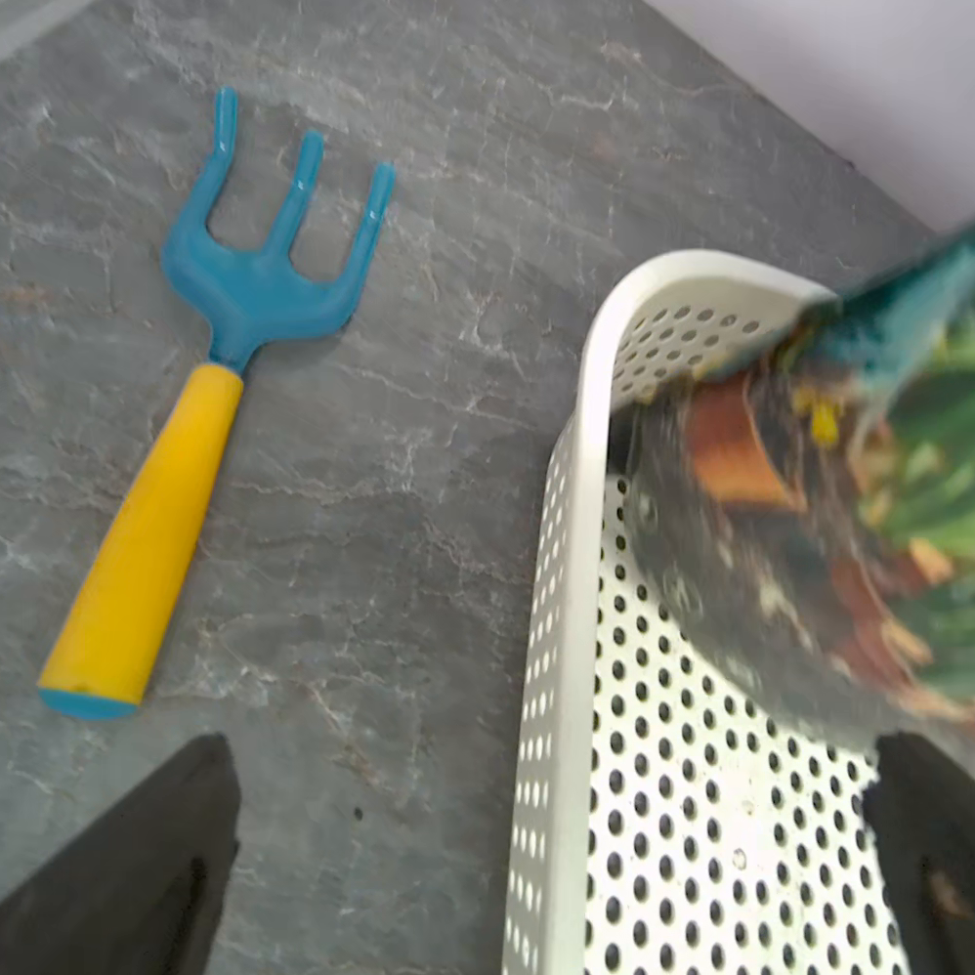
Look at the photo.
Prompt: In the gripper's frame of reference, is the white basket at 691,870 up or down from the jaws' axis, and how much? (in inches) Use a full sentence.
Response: The up/down move of the end effector in its own frame that lines it up with the white basket at 691,870 is 6.5 inches down.

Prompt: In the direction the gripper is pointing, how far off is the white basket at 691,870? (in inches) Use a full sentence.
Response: The forward distance from the fingertips along the tool axis to the white basket at 691,870 is 3.1 inches.

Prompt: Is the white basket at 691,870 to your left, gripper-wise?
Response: nope

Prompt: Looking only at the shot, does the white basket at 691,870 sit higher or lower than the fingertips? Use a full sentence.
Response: In the shot, the white basket at 691,870 appears lower than the fingertips.

